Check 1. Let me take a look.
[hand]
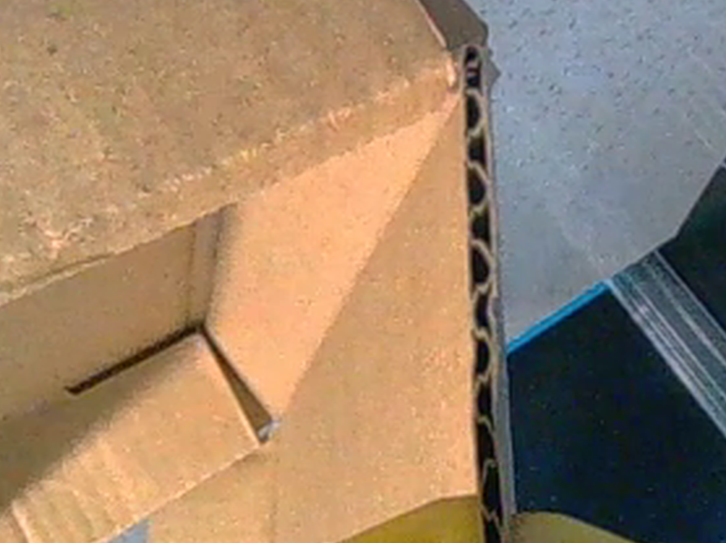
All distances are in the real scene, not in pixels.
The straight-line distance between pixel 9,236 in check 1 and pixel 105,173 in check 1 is 0.01 metres.
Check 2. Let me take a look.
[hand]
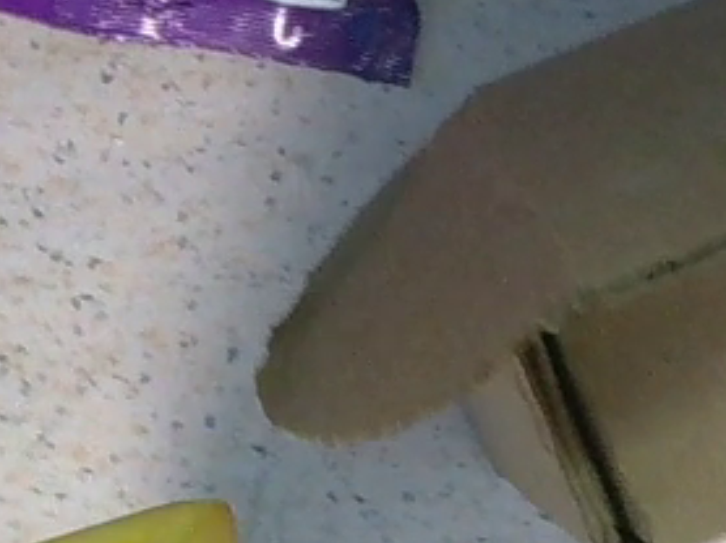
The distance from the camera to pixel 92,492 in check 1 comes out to 0.34 metres.
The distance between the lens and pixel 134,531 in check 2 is 0.09 metres.
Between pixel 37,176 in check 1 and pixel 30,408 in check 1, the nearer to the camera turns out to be pixel 37,176 in check 1.
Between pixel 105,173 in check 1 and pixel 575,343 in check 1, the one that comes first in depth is pixel 105,173 in check 1.
